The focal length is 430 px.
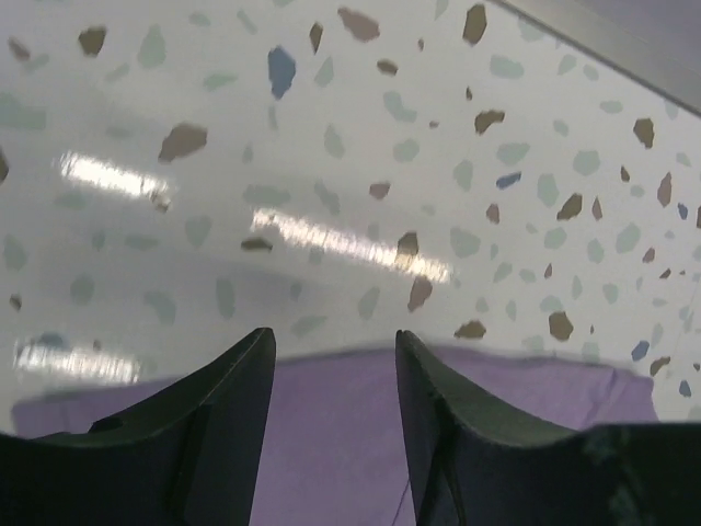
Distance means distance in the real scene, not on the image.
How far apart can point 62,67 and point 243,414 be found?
0.514 ft

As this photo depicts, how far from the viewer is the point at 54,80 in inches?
6.50

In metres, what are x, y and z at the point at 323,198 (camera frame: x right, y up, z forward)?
(-0.016, 0.032, 0.203)

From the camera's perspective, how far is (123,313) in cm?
18.4

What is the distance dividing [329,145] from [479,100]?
0.084m

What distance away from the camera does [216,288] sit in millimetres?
194

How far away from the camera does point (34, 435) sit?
17.9 centimetres

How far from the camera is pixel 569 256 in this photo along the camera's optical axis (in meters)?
0.250

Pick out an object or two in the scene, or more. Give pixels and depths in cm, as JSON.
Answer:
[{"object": "flat purple cloth", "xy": [329, 438], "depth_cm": 22.0}]

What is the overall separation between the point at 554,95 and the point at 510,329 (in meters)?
0.132

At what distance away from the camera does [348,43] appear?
19.6 centimetres

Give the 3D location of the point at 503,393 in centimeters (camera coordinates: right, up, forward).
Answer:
(8.5, -7.5, 24.9)

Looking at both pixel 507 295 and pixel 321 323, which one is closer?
pixel 321 323

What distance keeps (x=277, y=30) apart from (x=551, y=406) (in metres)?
0.257

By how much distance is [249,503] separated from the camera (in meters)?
0.110

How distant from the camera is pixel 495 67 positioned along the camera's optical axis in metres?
0.220

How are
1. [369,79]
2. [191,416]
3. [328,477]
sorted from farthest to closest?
[328,477]
[369,79]
[191,416]

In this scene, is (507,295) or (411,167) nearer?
(411,167)
